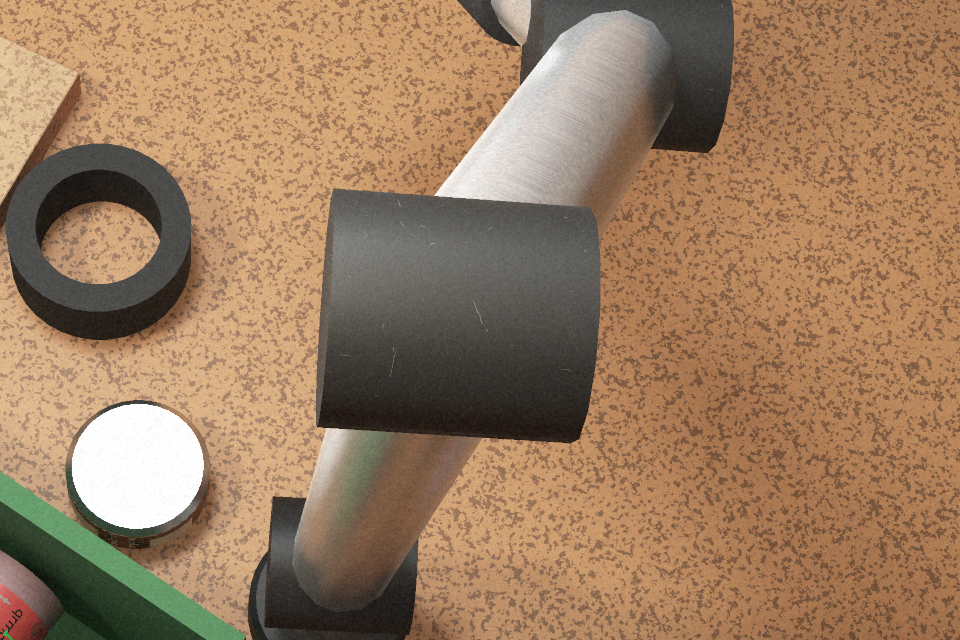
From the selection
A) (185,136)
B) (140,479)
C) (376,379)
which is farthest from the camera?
(185,136)

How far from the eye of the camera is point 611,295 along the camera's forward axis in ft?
4.73

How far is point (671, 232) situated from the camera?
146.4 cm

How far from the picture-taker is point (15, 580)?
1.22 meters

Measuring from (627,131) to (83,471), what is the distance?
0.59 metres

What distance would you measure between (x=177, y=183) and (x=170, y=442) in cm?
16.3

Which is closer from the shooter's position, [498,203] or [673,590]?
[498,203]

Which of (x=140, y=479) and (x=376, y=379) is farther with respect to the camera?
(x=140, y=479)

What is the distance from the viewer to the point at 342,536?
97.5cm

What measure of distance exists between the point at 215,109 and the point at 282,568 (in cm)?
37.5

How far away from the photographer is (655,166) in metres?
1.48

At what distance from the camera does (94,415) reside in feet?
4.39

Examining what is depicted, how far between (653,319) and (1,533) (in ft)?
1.45

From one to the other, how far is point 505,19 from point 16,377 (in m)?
0.51

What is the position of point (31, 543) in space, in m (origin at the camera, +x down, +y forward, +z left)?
(0.121, 1.214, 0.243)

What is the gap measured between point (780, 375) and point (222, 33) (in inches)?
16.81

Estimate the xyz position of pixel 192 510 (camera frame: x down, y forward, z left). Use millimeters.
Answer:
(112, 1324, 170)

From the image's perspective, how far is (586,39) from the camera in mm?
885

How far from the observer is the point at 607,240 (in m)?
1.46

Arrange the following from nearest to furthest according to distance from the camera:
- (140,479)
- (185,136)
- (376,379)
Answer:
(376,379), (140,479), (185,136)

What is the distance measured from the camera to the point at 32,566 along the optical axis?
4.152 ft

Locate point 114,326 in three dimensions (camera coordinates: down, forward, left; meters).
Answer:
(0.004, 1.370, 0.223)

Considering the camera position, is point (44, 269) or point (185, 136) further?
point (185, 136)
